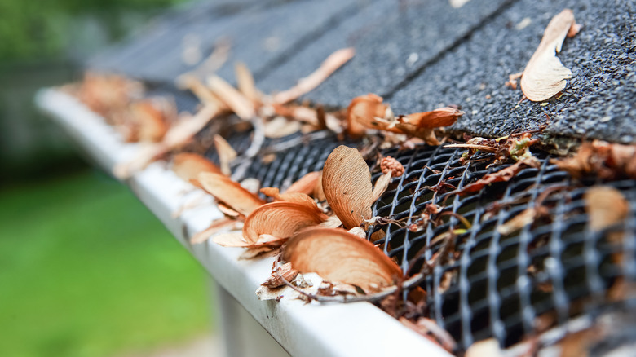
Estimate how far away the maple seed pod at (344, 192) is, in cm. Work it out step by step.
Edge pixels: (337, 147), (359, 226)
Physical size ~ 2.8 cm
Size in pixels = sqrt((359 - 337)**2 + (226 - 147)**2) = 82 px
Focal length ~ 880 px
Depth = focal length * physical size / size in pixels = 880 * 2.8 / 82 = 30.0 cm
